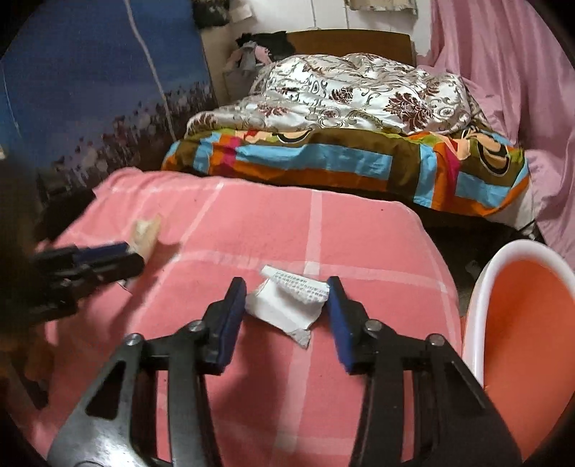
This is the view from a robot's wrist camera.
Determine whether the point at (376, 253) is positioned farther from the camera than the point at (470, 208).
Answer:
No.
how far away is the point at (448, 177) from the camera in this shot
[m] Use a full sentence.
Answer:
The point at (448, 177) is at a depth of 0.388 meters.
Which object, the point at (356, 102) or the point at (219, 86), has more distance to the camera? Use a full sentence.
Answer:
Of the point at (356, 102) and the point at (219, 86), the camera is farther from the point at (219, 86).
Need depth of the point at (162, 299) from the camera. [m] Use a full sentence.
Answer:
In this image, the depth of the point at (162, 299) is roughly 0.125 meters.
